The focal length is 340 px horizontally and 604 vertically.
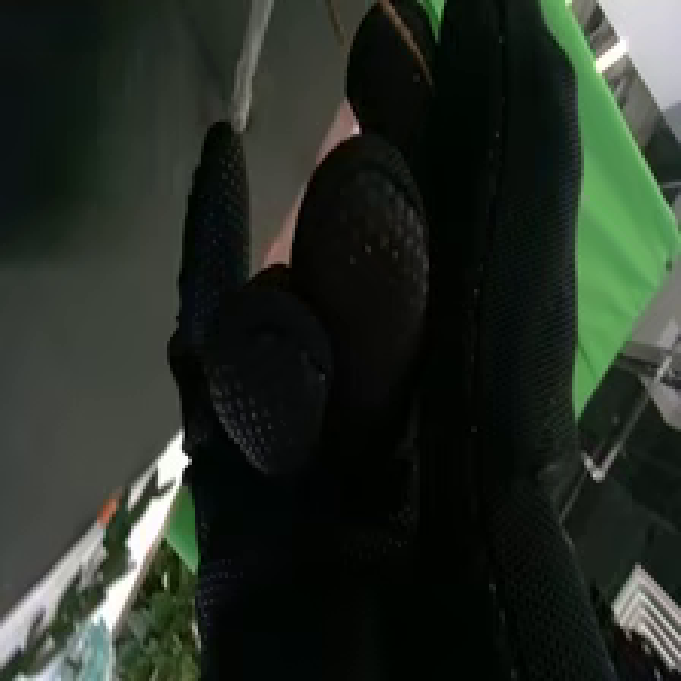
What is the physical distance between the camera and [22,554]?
0.150m

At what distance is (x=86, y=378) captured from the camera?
14.2 centimetres

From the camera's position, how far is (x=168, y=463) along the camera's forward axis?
307mm

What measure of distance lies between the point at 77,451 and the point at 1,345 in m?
0.068

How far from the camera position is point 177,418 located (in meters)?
0.274

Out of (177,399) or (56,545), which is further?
(177,399)

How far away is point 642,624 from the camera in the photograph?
6.214 feet

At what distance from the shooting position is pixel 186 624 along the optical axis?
248.3 centimetres

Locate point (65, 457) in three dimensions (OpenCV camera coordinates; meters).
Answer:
(-0.123, 0.030, 0.150)

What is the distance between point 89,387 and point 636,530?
3.085 metres

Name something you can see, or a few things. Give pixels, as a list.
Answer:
- pale stem [253, 59]

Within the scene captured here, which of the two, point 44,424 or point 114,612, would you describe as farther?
point 114,612

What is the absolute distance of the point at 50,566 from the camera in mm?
178

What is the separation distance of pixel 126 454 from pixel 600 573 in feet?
8.942

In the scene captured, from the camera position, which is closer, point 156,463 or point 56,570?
point 56,570

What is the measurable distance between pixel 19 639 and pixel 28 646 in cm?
1.7

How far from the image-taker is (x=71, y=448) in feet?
0.498

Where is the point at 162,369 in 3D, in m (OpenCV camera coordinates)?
(-0.110, 0.011, 0.208)
